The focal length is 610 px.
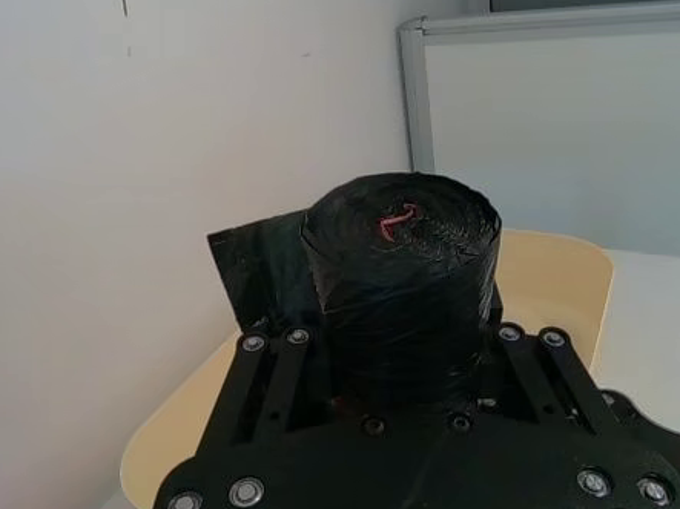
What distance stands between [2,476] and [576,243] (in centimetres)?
46.4

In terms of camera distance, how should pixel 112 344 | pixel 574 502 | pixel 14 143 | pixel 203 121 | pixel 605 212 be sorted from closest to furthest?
pixel 574 502 → pixel 14 143 → pixel 112 344 → pixel 203 121 → pixel 605 212

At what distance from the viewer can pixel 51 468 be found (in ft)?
1.38

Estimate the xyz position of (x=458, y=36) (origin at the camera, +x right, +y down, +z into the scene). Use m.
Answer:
(0.145, -0.268, 0.724)

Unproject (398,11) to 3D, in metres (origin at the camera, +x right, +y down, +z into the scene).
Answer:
(0.076, -0.318, 0.777)

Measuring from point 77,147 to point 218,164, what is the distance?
13.5cm

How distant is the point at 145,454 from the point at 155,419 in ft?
0.08

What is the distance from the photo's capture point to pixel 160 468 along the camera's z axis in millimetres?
390

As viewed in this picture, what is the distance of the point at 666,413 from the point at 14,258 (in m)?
0.46

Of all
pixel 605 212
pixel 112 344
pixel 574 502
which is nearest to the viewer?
pixel 574 502

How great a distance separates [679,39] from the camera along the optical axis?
606 mm

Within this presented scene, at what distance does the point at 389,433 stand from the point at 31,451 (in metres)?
0.37

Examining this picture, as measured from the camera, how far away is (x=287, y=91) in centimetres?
59.7

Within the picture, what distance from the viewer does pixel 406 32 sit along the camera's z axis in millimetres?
766

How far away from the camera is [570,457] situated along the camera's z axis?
0.10 meters

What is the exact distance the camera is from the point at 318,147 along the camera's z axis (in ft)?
2.14

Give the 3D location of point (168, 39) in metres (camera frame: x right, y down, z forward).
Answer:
(-0.129, -0.163, 0.464)

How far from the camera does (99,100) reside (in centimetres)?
41.9

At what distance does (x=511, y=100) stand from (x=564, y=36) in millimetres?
98

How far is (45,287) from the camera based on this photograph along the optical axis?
402 mm

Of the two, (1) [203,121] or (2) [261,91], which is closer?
(1) [203,121]

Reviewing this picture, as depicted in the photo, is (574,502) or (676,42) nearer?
(574,502)

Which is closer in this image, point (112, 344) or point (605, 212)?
point (112, 344)
